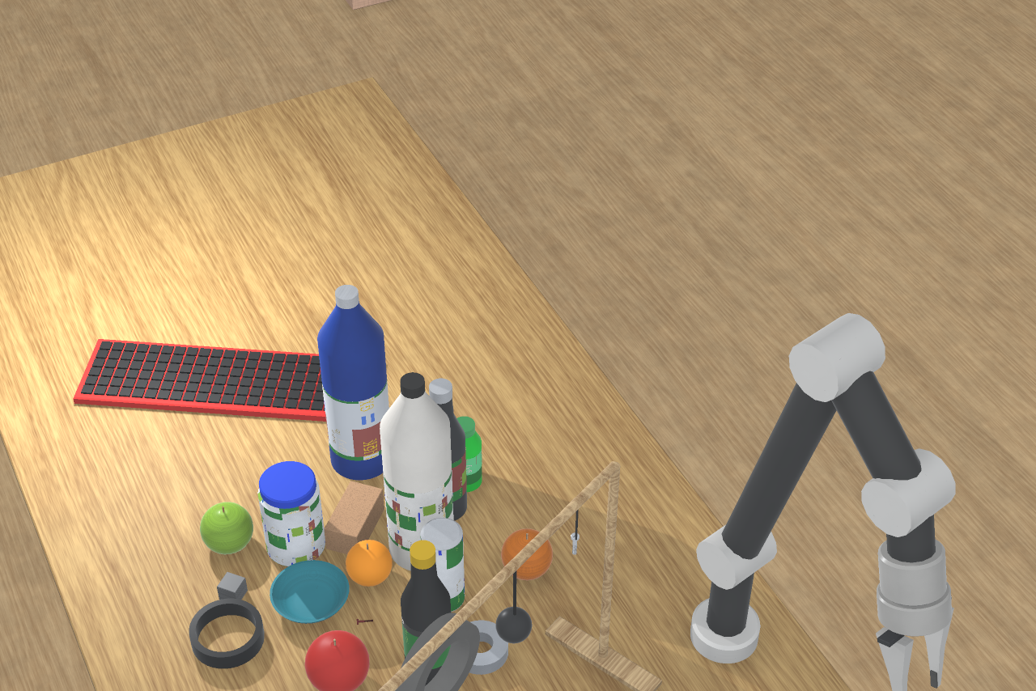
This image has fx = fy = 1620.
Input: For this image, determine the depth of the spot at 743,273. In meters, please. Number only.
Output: 3.79
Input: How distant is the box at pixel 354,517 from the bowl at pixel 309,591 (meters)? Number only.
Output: 0.12
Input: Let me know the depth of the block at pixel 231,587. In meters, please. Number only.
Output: 2.10
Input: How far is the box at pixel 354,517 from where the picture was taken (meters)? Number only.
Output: 2.16
